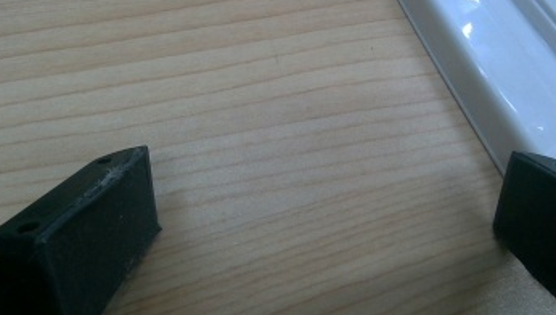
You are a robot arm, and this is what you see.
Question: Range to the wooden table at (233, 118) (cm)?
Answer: Approximately 11.2 cm.

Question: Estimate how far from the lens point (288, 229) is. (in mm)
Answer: The camera is 98 mm from point (288, 229).

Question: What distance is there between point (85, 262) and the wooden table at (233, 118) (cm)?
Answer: I'd say 6.1 cm.

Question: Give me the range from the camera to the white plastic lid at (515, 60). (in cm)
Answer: Estimated at 11.2 cm.

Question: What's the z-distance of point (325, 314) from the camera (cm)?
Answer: Maybe 8.9 cm.

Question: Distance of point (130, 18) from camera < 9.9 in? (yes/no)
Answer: Yes

